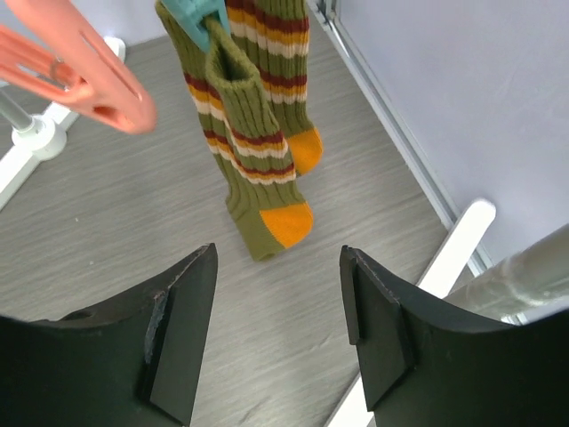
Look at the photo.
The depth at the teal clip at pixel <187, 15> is fourteen centimetres.
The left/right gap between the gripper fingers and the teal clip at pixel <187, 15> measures four centimetres to the left.
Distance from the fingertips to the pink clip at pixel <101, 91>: nine centimetres.
